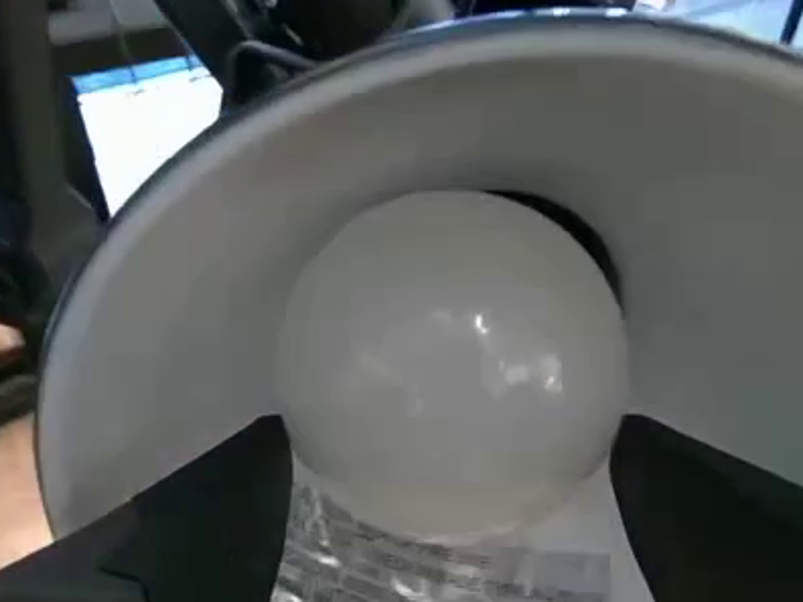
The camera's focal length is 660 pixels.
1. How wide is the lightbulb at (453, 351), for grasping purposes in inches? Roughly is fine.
roughly 2 inches
